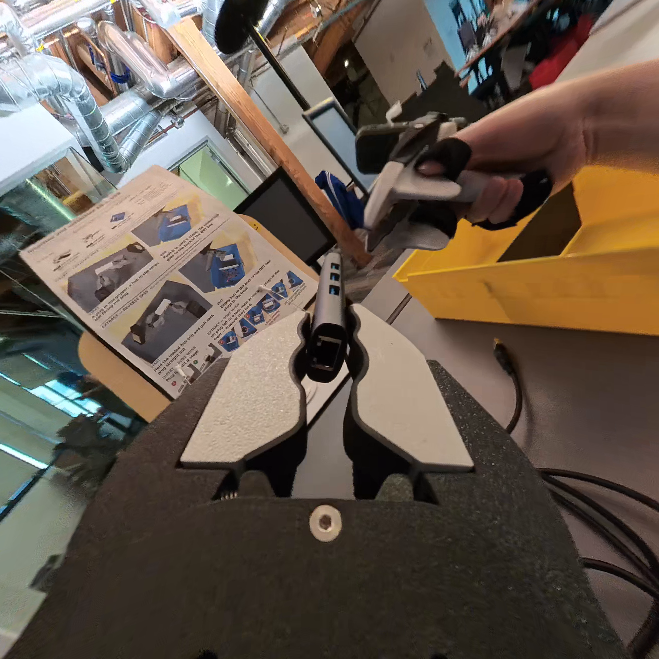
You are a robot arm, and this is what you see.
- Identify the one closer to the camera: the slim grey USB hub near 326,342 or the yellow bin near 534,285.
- the slim grey USB hub
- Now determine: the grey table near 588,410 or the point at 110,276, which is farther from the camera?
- the point at 110,276
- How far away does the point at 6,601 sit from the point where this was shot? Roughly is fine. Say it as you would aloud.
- two hundred eleven centimetres
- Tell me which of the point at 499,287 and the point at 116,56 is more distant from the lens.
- the point at 116,56
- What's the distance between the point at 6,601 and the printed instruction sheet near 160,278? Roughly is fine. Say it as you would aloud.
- three hundred fifty-one centimetres
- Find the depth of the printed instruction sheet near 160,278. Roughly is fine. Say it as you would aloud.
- forty-three centimetres
